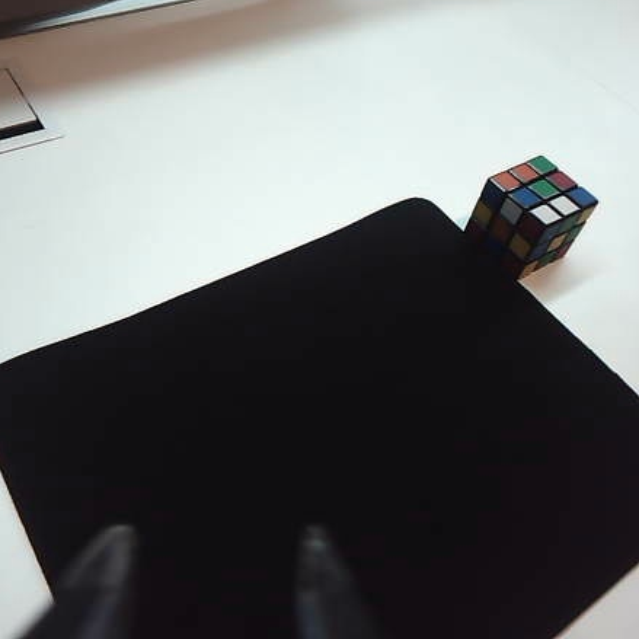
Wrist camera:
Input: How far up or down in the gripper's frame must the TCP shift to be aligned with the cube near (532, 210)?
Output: The gripper's vertical error to the cube near (532, 210), expressed in its own frame, is 9.2 centimeters down.
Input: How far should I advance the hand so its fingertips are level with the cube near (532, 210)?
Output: The cube near (532, 210) is 36.2 centimeters ahead.
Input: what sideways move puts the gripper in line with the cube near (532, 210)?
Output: For the cube near (532, 210): 17.8 centimeters to the right.
